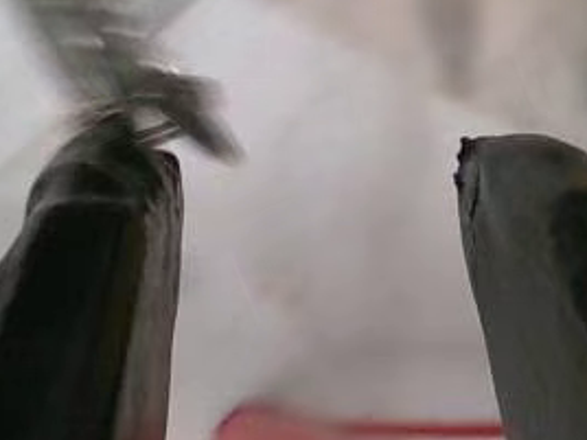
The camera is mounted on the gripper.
depth of point x=246, y=237
Tell me briefly. I'd estimate 83.8 centimeters.
In this picture, how far from the camera is point x=244, y=309? Tell me briefly. Looks like 82.2 centimeters.
Estimate, in the real 3D scene, the distance from point x=47, y=193 to point x=303, y=244. Tell me briefly. approx 77.2 centimeters
